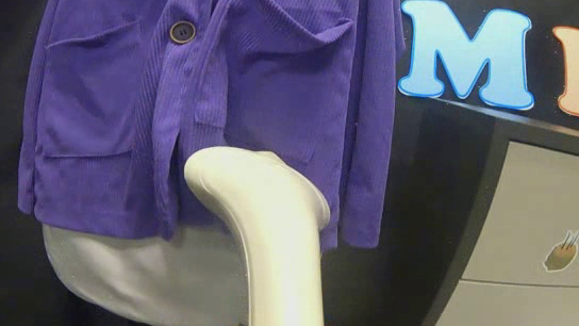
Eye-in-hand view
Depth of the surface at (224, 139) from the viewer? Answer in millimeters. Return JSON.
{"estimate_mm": 254}
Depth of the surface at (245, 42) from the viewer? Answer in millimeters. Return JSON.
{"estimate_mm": 250}
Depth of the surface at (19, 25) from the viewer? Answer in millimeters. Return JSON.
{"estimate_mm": 605}
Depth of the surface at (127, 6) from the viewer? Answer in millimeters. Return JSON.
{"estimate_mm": 270}
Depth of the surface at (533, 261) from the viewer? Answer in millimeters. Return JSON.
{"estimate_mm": 248}
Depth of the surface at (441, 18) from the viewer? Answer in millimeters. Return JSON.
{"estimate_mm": 737}
